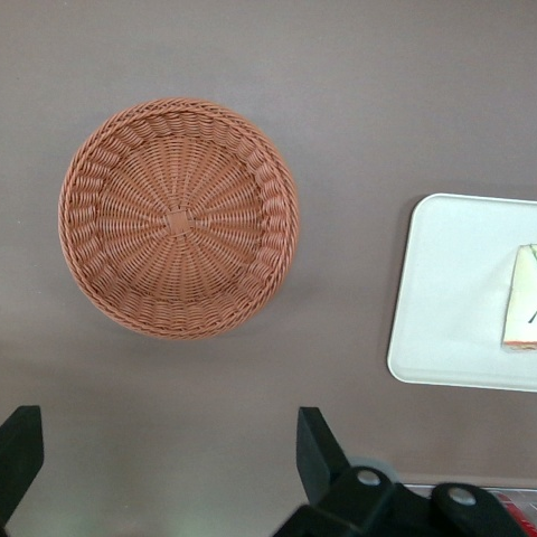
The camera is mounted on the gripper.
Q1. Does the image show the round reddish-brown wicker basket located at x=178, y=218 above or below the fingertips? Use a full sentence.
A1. In the image, the round reddish-brown wicker basket located at x=178, y=218 is above the fingertips.

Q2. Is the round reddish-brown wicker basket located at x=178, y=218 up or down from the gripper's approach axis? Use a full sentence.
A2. For pointing at the round reddish-brown wicker basket located at x=178, y=218, the required vertical shift in the gripper's frame is up.

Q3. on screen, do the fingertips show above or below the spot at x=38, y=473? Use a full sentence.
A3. In the photo, the fingertips are above the spot at x=38, y=473.

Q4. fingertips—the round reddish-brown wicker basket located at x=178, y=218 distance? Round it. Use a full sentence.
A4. The distance separating the round reddish-brown wicker basket located at x=178, y=218 from the fingertips is 43 cm.

